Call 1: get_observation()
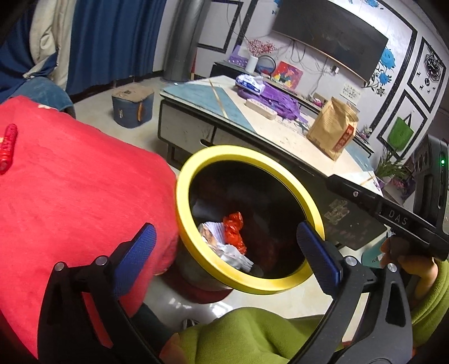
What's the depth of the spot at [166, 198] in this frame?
The spot at [166, 198] appears at a camera distance of 179 millimetres.

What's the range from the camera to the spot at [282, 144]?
From the lens, the spot at [282, 144] is about 633 millimetres away.

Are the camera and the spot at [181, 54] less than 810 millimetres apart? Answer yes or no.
No.

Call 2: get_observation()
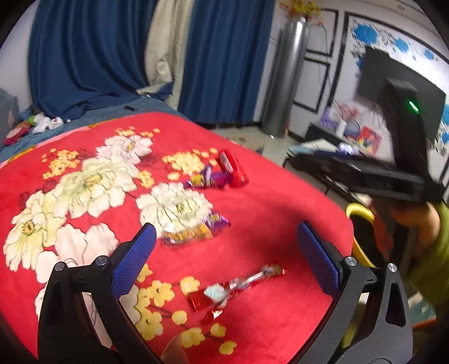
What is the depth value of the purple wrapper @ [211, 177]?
The scene depth at the purple wrapper @ [211, 177] is 284 millimetres.

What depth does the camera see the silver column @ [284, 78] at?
From where the picture was taken, the silver column @ [284, 78] is about 1961 millimetres away.

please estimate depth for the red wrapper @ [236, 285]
Relative to the camera, the red wrapper @ [236, 285] sits at a depth of 146 millimetres.

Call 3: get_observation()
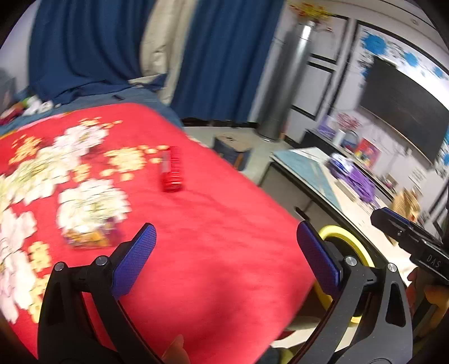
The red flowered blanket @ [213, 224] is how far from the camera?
In camera coordinates, the red flowered blanket @ [213, 224] has a depth of 231 millimetres.

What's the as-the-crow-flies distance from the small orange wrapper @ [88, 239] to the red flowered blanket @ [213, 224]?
The 3D distance between the small orange wrapper @ [88, 239] and the red flowered blanket @ [213, 224] comes to 162 millimetres.

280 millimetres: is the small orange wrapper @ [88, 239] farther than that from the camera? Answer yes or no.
No.

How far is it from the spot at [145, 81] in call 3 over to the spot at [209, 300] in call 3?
The distance from the spot at [145, 81] in call 3 to the spot at [209, 300] in call 3 is 1557 millimetres.

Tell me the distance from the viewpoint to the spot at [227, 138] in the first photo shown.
The depth of the spot at [227, 138] in the first photo shown is 694 millimetres.

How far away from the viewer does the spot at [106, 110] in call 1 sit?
Along the camera's viewing axis, the spot at [106, 110] in call 1 is 1195 millimetres out.

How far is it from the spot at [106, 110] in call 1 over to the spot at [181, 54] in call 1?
The real-world distance between the spot at [106, 110] in call 1 and the spot at [181, 54] in call 1 is approximately 1193 millimetres.

